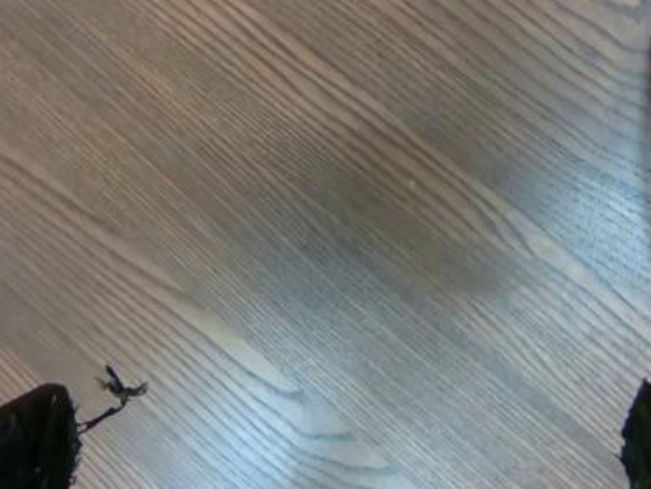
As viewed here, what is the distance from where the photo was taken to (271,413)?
13.92 inches

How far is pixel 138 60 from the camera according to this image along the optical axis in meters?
0.34

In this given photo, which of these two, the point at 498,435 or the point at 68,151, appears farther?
the point at 68,151

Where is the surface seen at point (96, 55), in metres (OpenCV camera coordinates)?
(-0.140, -0.117, 0.351)

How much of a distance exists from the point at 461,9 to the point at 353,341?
0.19 metres

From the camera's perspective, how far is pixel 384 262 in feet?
1.05

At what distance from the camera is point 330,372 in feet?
1.11

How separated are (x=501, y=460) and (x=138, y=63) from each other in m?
0.31

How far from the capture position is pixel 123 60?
34.7 centimetres

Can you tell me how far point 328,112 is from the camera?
12.49 inches

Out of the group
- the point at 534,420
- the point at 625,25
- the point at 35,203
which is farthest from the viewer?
the point at 35,203

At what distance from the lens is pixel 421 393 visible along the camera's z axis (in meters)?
0.33

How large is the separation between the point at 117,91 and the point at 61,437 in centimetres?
29.6

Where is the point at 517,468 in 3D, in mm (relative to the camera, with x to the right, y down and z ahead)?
(108, 126, 317)

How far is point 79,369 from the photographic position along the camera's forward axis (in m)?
0.39

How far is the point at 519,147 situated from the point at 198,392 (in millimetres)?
243

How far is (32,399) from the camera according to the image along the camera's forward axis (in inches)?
3.48

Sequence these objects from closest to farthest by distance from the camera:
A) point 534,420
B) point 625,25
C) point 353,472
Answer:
point 625,25, point 534,420, point 353,472

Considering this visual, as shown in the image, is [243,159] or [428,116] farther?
[243,159]

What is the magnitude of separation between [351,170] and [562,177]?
11.3 centimetres

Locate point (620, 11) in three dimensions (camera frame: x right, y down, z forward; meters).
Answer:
(0.148, -0.117, 0.270)

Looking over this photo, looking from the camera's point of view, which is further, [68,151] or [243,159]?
[68,151]

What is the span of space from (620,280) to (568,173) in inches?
2.44
